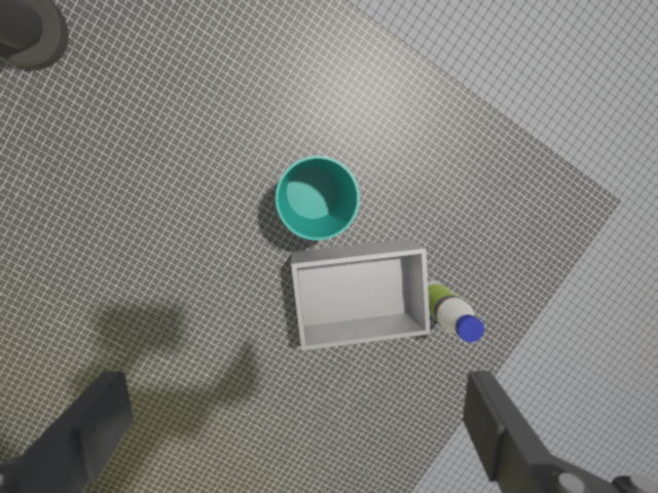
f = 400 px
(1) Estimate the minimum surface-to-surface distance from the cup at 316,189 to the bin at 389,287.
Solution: 35 millimeters
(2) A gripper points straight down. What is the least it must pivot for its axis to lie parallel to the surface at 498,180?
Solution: 90 degrees
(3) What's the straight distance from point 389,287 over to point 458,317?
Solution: 127 millimeters
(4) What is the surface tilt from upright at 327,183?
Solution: 90 degrees
